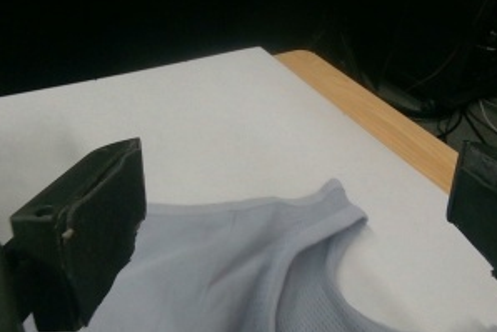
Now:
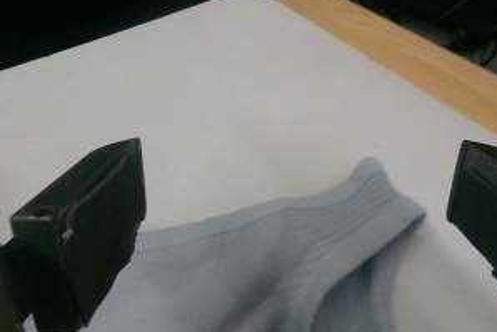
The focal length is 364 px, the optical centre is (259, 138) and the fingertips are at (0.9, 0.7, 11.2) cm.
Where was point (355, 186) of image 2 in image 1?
[323, 195]
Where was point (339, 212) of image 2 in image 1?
[311, 209]
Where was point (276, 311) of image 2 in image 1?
[264, 262]
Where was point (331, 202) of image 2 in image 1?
[306, 203]
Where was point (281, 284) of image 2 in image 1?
[269, 246]
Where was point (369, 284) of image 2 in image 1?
[326, 256]
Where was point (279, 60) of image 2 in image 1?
[275, 106]
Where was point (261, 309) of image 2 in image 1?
[255, 259]
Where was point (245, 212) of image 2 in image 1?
[250, 202]
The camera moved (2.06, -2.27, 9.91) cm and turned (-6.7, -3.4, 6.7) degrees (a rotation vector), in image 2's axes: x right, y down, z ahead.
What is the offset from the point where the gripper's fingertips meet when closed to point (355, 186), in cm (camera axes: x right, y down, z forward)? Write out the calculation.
Same point in image 1: (323, 195)
Lens distortion: small
Without the rotation = (323, 195) rotated by (6.7, 3.4, -6.7) degrees = (349, 143)
Shift in y = 143 - 186 = -43 px
Pixels from centre = 143 - 138 = 5 px
Depth = (focal length * move down - pixels from centre * move ahead) / shift = (364 * (-2.27) - 5 * 9.91) / (-43) = (-826.28 - 49.55) / (-43) = -875.83 / (-43) = 20.4 cm
Right of the camera = (x - centre x) * depth / focal length = (355 - 259) * 20.4 / 364 = 5.4 cm
Down from the camera = (y - centre y) * depth / focal length = (186 - 138) * 20.4 / 364 = 2.7 cm
From the fingertips = (right, down, depth) - fingertips = (5.4, 2.7, 20.4) - (0.9, 0.7, 11.2) = (4.5, 2.0, 9.2) cm
Would the fingertips close on that exact spot? no
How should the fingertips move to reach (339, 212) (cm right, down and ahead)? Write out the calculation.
Same point in image 1: (311, 209)
Lens distortion: small
Without the rotation = (311, 209) rotated by (6.7, 3.4, -6.7) degrees = (338, 158)
Shift in y = 158 - 212 = -54 px
Pixels from centre = 158 - 138 = 20 px
Depth = (focal length * move down - pixels from centre * move ahead) / shift = (364 * (-2.27) - 20 * 9.91) / (-54) = (-826.28 - 198.2) / (-54) = -1024.48 / (-54) = 19.0 cm
Right of the camera = (x - centre x) * depth / focal length = (339 - 259) * 19.0 / 364 = 4.2 cm
Down from the camera = (y - centre y) * depth / focal length = (212 - 138) * 19.0 / 364 = 3.9 cm
From the fingertips = (right, down, depth) - fingertips = (4.2, 3.9, 19.0) - (0.9, 0.7, 11.2) = (3.3, 3.2, 7.8) cm
Would the fingertips close on that exact spot? no
